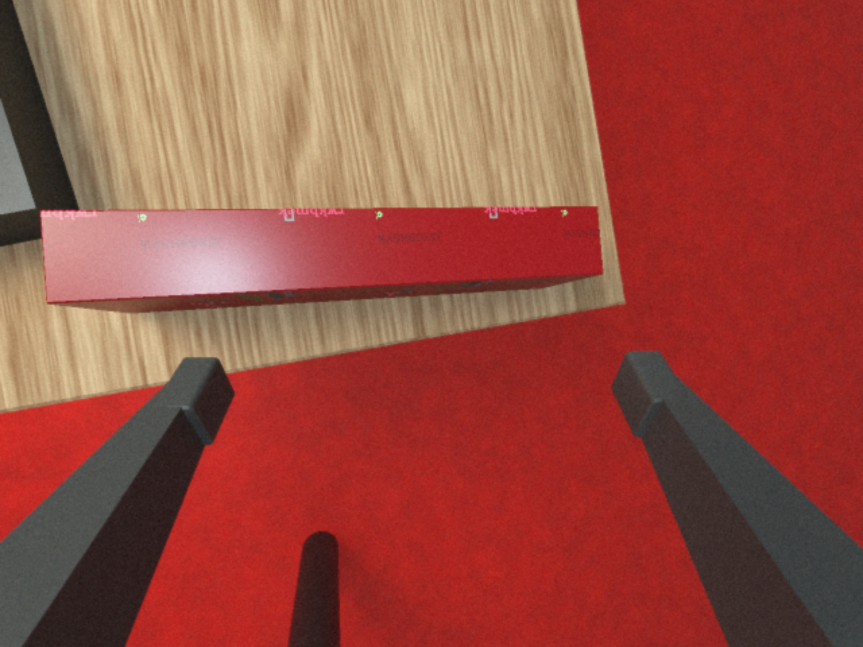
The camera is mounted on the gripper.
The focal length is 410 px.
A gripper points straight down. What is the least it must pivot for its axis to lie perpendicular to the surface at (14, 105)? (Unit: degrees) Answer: 90°
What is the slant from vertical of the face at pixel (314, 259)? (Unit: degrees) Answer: 90°
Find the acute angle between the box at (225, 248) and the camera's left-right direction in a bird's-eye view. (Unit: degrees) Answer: 5°
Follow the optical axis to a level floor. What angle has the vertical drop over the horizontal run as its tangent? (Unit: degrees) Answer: 76°
